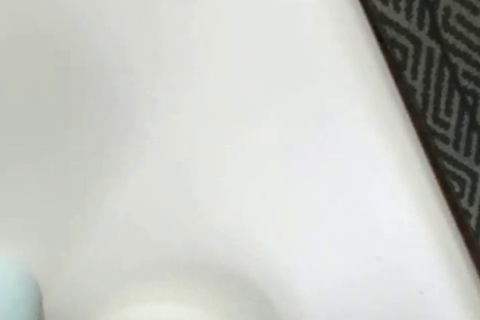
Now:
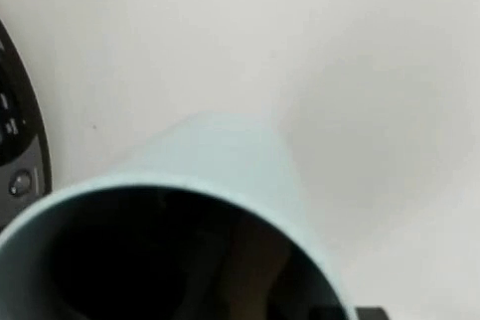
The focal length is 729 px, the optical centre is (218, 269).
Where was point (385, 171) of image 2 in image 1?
[67, 153]
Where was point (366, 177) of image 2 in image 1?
[54, 163]
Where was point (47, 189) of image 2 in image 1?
out of view
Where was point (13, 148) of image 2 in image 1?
out of view
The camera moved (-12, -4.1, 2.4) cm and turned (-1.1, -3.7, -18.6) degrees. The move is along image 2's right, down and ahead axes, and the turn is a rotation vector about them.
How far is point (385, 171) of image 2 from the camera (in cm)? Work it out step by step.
Match in image 1: (67, 153)
Lens distortion: small
With the camera's turn undone = (67, 153) rotated by (1.1, 3.7, 18.6) degrees = (161, 106)
Parallax in x = 161 − 385 = -224 px
Pixels from centre = 161 − 218 = -57 px
Depth = (focal length × move right − pixels from centre × move ahead) / parallax = (729 × (-12) − (-57) × 2.4) / (-224) = (-8748 − (-136.8)) / (-224) = -8611.2 / (-224) = 38.4 cm
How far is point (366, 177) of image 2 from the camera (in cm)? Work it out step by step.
Match in image 1: (54, 163)
Lens distortion: small
With the camera's turn undone = (54, 163) rotated by (1.1, 3.7, 18.6) degrees = (146, 111)
Parallax in x = 146 − 366 = -220 px
Pixels from centre = 146 − 218 = -72 px
Depth = (focal length × move right − pixels from centre × move ahead) / parallax = (729 × (-12) − (-72) × 2.4) / (-220) = (-8748 − (-172.8)) / (-220) = -8575.2 / (-220) = 39.0 cm
